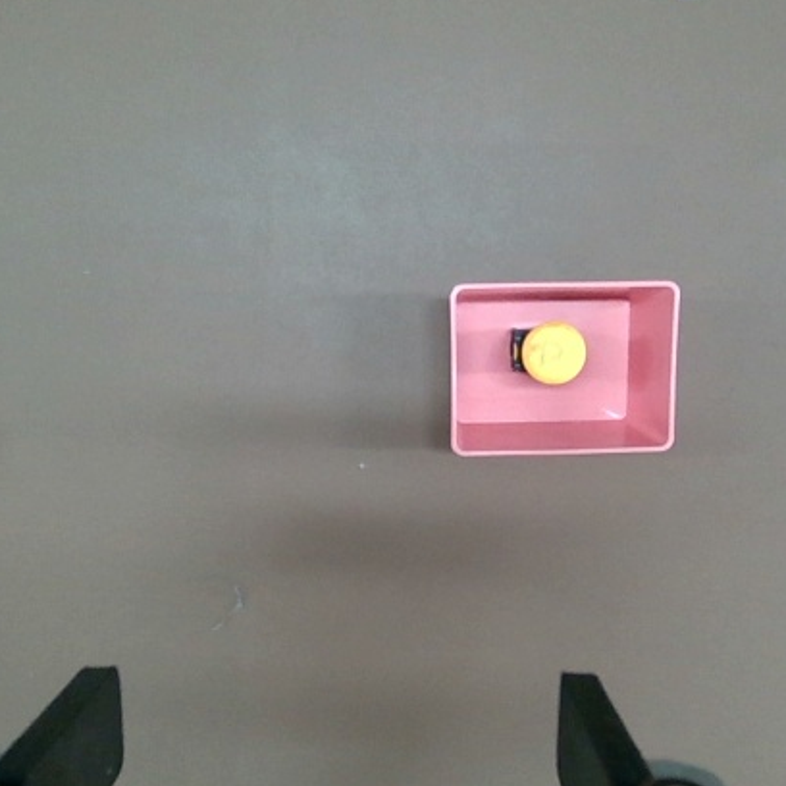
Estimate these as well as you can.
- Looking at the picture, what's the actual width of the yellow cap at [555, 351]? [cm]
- 3.8 centimetres
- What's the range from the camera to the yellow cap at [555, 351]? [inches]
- 17.9 inches
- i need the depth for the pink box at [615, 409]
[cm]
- 54.4 centimetres
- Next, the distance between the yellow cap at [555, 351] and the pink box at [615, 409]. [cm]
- 11.5 centimetres
